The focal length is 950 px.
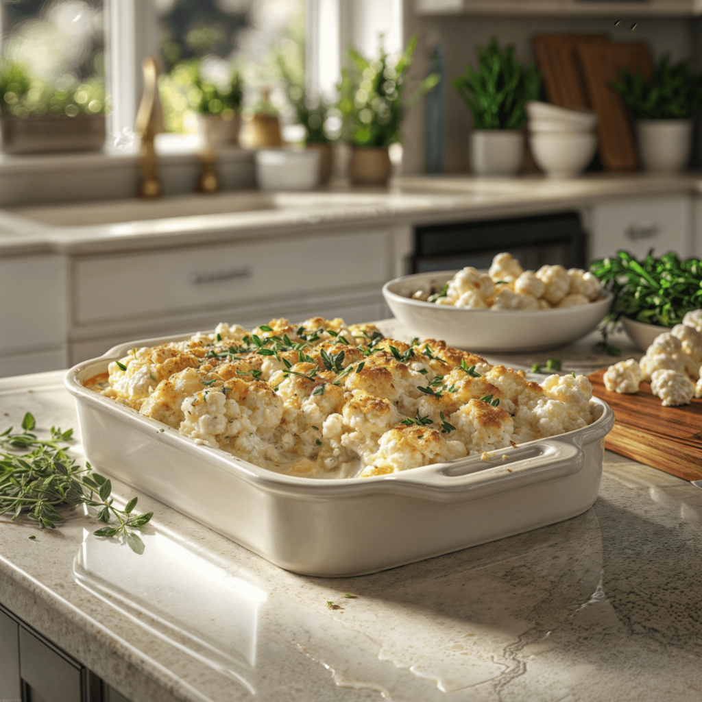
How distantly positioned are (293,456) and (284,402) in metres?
0.05

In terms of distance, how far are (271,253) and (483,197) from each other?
79cm

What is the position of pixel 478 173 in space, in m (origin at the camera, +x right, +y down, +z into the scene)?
(0.48, -0.66, 3.53)

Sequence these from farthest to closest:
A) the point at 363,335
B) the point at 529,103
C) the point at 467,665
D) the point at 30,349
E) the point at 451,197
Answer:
the point at 529,103 → the point at 451,197 → the point at 30,349 → the point at 363,335 → the point at 467,665

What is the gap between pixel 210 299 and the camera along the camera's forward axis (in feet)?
7.98

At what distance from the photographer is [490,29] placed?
358 centimetres

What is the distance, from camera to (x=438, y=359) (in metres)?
0.90

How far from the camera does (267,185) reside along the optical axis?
3.23 meters

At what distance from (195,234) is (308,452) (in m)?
1.67

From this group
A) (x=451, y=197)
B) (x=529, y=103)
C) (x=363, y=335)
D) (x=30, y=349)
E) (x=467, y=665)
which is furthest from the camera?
(x=529, y=103)

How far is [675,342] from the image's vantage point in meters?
1.10

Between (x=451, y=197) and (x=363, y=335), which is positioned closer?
(x=363, y=335)

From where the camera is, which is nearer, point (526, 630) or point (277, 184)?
point (526, 630)

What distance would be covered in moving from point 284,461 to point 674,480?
0.41m

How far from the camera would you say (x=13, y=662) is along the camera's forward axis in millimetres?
789

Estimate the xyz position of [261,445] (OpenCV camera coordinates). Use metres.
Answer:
(-0.07, 0.08, 0.76)

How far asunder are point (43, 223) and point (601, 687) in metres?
2.51

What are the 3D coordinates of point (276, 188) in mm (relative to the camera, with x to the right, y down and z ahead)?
(-252, -553, 3211)

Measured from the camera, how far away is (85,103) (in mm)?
2996

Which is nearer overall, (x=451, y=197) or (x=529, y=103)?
(x=451, y=197)

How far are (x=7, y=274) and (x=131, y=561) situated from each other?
156 cm

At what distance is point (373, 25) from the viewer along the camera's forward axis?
3.48 metres

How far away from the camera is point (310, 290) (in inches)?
102
